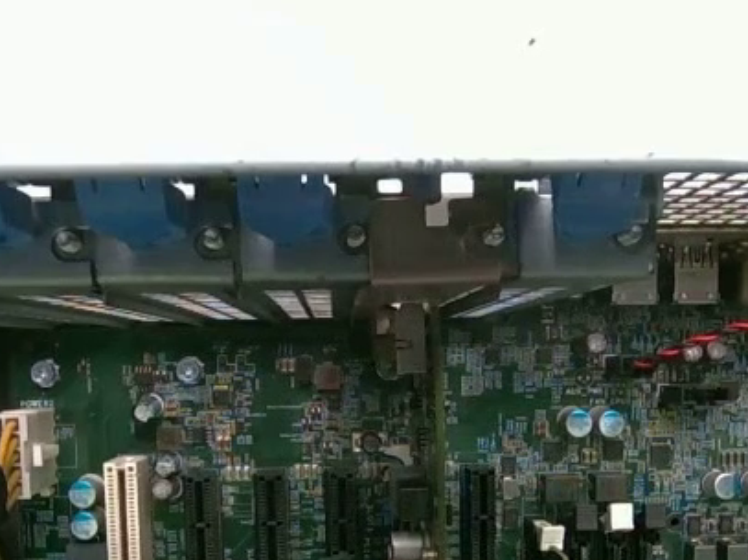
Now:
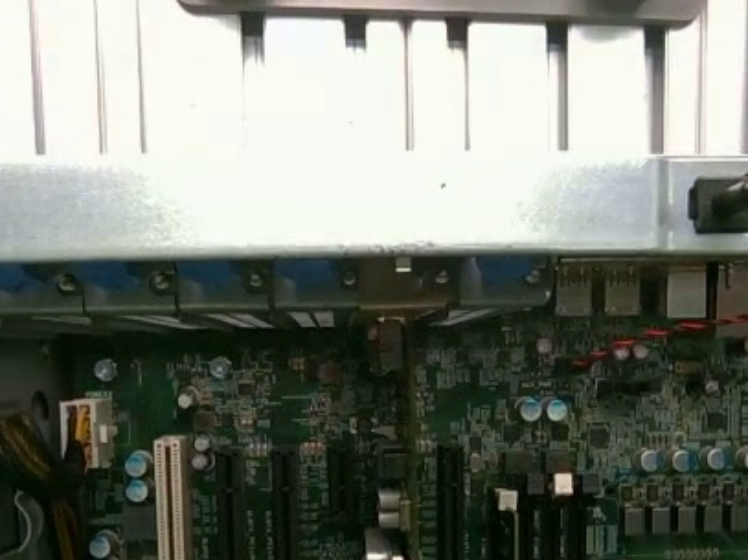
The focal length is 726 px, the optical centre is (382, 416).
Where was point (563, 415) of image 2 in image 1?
[618, 430]
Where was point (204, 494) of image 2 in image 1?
[170, 529]
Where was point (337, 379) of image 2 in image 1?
[336, 384]
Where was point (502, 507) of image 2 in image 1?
[545, 547]
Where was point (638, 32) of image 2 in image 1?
out of view
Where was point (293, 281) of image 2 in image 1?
[269, 241]
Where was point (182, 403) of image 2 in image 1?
[141, 414]
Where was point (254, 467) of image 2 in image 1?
[233, 494]
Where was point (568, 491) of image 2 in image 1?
[628, 525]
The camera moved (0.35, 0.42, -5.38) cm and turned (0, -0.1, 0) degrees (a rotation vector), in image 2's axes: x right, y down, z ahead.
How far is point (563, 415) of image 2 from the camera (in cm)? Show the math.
Match in image 1: (618, 430)
Lens distortion: small
With the camera's turn undone = (618, 430) rotated by (0, 0.1, 0) degrees = (619, 430)
Shift in x = 619 - 563 = 56 px
Pixels from centre = 619 - 382 = 237 px
Depth = (focal length · move right - pixels from centre · move ahead) / shift = (726 · 0.35 - 237 · (-5.38)) / 56 = (254.1 - (-1275.06)) / 56 = 1529.16 / 56 = 27.3 cm
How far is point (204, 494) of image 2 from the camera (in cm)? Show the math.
Match in image 1: (170, 529)
Lens distortion: small
With the camera's turn undone = (170, 529) rotated by (0, 0.1, 0) degrees = (171, 529)
Shift in y = 529 - 494 = 35 px
Pixels from centre = 529 - 416 = 113 px
Depth = (focal length · move down - pixels from centre · move ahead) / shift = (726 · 0.42 - 113 · (-5.38)) / 35 = (304.92 - (-607.94)) / 35 = 912.86 / 35 = 26.1 cm
